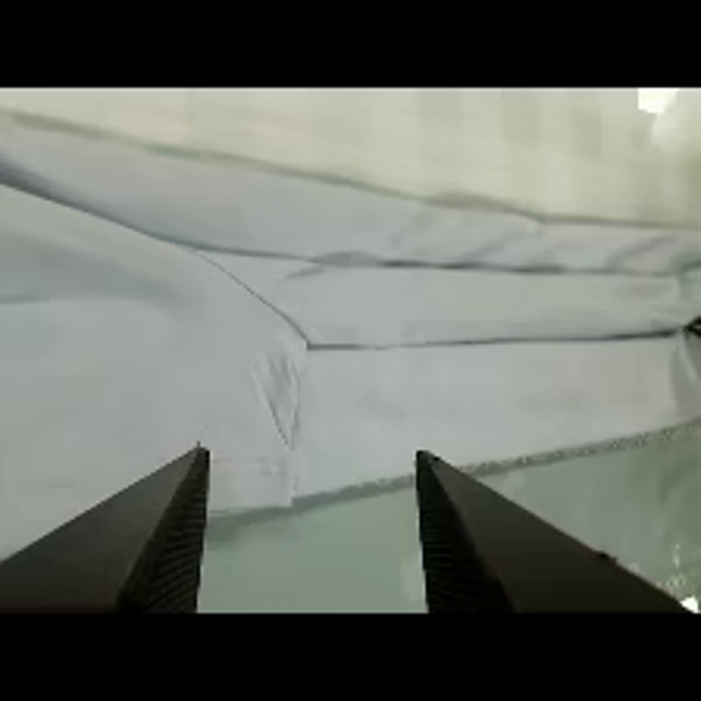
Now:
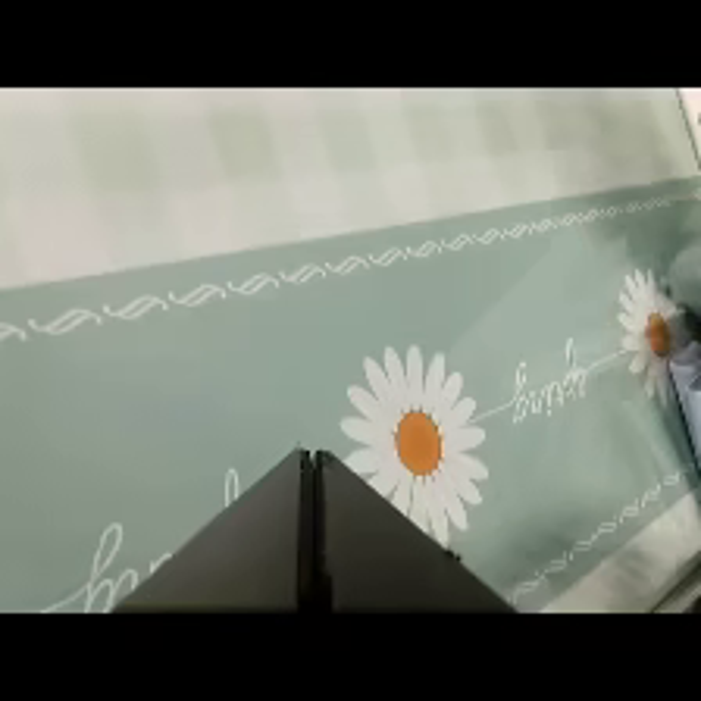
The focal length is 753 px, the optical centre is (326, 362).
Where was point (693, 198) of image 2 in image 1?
out of view
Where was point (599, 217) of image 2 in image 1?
out of view
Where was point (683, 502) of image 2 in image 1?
out of view
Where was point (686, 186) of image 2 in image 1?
out of view
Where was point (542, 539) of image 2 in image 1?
out of view
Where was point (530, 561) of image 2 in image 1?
out of view
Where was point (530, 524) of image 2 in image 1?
out of view
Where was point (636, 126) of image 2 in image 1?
out of view
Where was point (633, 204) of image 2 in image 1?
out of view
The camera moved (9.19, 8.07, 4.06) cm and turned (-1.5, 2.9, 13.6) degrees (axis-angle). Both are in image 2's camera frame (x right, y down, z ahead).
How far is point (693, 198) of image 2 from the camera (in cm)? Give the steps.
Same point in image 1: out of view, so can't triangulate
Depth ≈ 73.9 cm
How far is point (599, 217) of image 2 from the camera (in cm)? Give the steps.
Same point in image 1: out of view, so can't triangulate
Depth ≈ 62.6 cm
